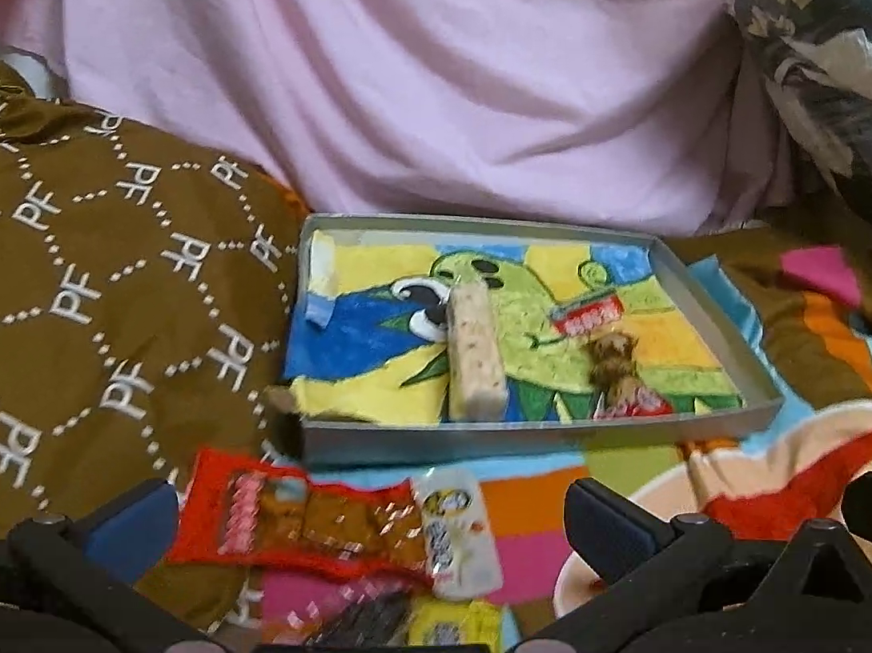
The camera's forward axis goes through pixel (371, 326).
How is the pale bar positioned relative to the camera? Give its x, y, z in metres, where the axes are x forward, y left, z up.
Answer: (0.379, -0.067, -0.008)
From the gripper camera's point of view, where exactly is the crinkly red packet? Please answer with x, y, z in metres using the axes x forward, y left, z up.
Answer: (0.300, 0.045, -0.094)
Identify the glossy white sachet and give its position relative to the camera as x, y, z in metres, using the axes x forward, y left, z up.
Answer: (0.307, -0.047, -0.105)
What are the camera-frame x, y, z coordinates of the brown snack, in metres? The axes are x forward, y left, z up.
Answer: (0.397, -0.174, -0.022)
